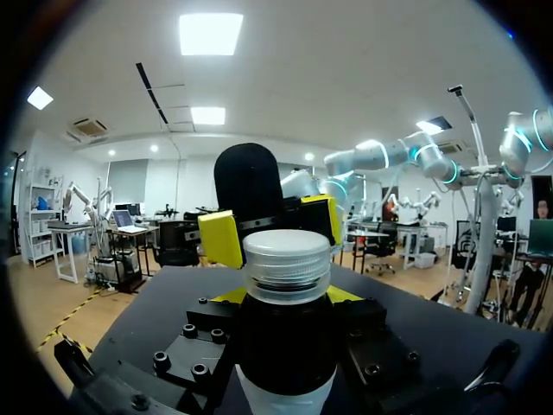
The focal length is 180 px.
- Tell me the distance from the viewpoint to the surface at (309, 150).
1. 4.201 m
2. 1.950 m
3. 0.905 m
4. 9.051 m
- 1
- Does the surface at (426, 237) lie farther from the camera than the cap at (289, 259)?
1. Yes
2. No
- 1
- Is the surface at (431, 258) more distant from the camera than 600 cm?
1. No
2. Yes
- 1
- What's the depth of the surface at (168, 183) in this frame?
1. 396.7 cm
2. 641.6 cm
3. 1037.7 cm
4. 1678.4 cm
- 1
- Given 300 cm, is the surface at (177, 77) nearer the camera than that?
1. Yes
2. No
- 1
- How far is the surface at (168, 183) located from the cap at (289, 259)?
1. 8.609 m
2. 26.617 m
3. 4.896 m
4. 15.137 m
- 3
